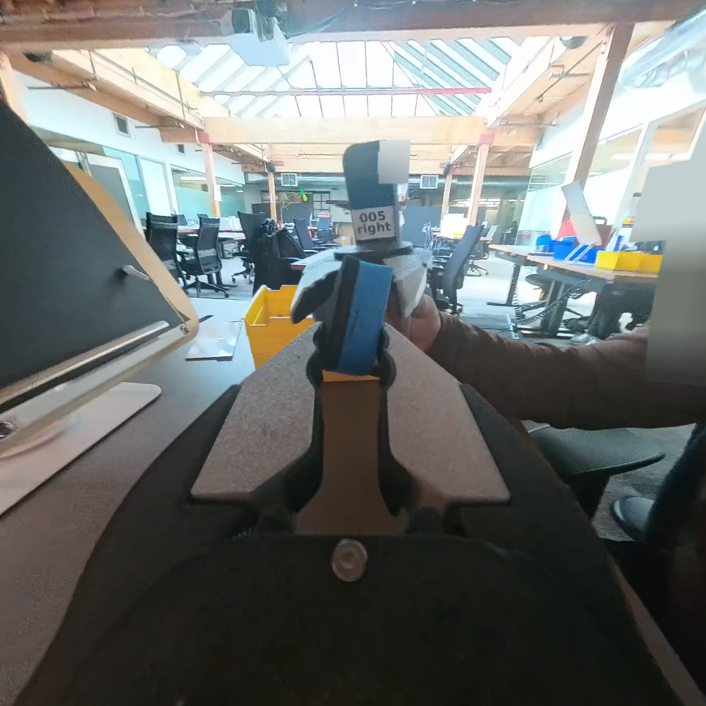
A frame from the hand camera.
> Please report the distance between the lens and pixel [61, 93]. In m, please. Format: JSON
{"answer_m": 4.69}
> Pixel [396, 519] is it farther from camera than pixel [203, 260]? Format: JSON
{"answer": false}
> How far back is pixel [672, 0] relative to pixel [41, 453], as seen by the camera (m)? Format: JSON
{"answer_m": 2.59}
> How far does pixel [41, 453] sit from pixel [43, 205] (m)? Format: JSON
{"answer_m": 0.24}
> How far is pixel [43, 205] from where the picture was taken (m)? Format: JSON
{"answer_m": 0.28}
